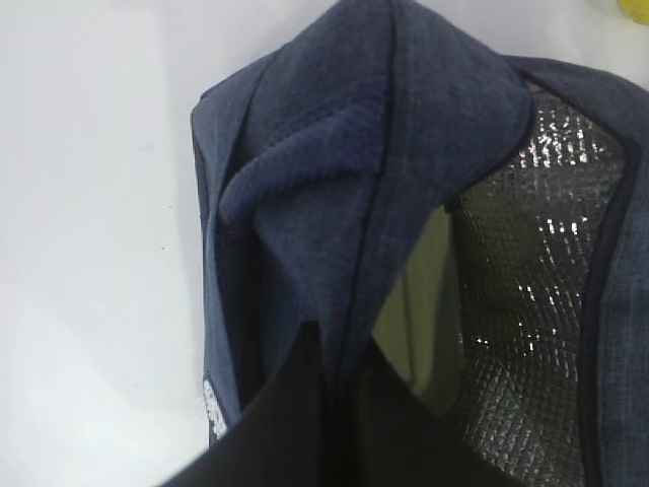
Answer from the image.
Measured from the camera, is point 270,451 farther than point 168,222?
no
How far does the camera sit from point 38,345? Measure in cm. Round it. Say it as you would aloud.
twenty-two centimetres
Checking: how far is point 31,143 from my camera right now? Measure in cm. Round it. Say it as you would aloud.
twenty-two centimetres
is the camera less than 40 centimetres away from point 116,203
yes
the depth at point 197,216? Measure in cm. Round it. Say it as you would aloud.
twenty-three centimetres
